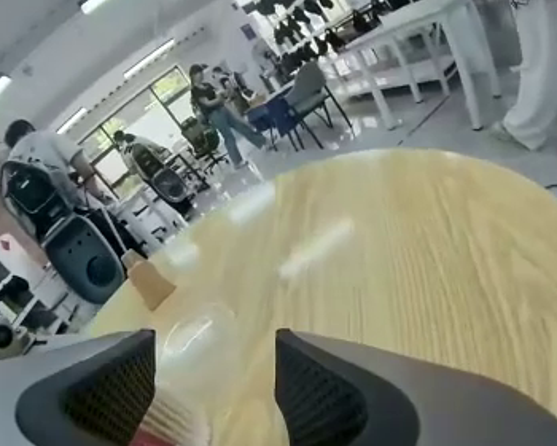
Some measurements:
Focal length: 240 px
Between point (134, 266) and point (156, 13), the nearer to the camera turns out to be point (134, 266).
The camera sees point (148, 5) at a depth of 8ft.
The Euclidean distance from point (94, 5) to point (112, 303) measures 9ft.
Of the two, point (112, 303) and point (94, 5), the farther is point (94, 5).
